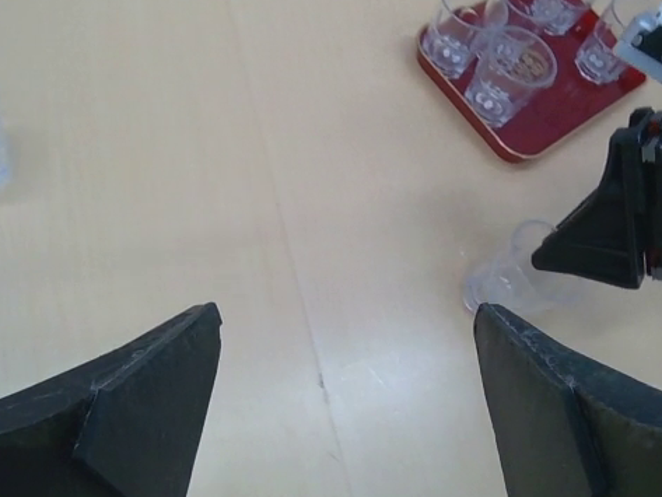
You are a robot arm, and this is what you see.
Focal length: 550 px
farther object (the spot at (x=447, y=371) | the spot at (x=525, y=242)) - the spot at (x=525, y=242)
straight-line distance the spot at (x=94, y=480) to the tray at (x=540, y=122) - 0.524 metres
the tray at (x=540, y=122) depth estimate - 0.523 metres
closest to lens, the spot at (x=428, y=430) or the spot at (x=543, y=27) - the spot at (x=428, y=430)
